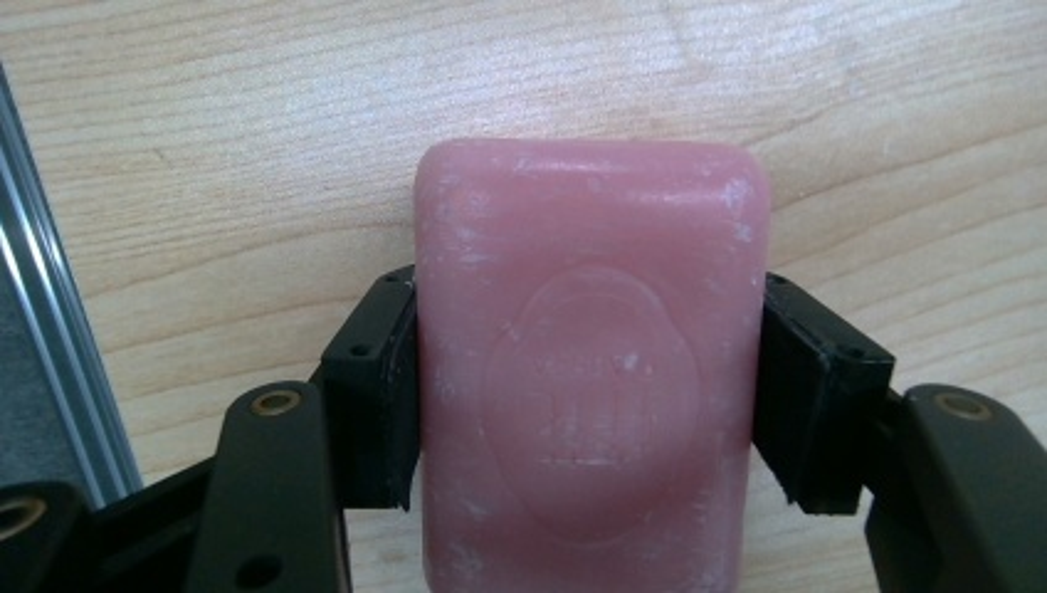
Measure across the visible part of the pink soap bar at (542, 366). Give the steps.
True size ≈ 4.4 cm
Endpoints: (423, 366), (754, 366)
Size in the image = 754 − 423 = 331 px
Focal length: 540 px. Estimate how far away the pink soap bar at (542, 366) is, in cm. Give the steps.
Distance from the camera = focal length × true size ÷ size in the image = 540 × 4.4 ÷ 331 = 7.2 cm
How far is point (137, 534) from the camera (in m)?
0.062
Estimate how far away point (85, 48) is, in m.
0.101
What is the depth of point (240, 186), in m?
0.104
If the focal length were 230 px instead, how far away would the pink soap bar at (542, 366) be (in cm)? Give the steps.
Distance from the camera = focal length × true size ÷ size in the image = 230 × 4.4 ÷ 331 = 3.1 cm
